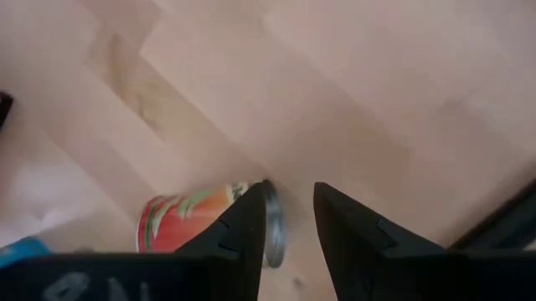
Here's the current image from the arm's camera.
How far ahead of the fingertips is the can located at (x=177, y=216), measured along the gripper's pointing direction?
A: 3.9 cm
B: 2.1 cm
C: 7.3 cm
C: 7.3 cm
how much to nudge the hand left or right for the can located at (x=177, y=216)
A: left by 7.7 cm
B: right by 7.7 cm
A: left by 7.7 cm
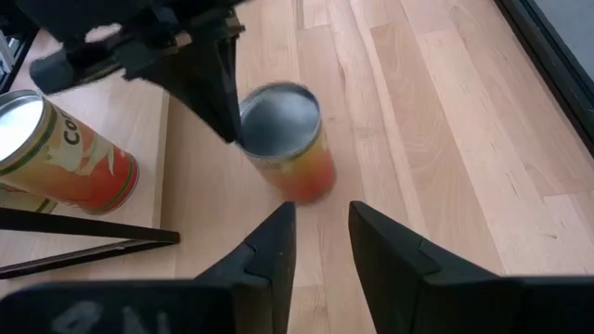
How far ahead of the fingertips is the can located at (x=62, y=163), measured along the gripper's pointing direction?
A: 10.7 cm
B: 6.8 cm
A: 10.7 cm
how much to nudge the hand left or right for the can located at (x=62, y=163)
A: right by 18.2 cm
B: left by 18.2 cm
B: left by 18.2 cm
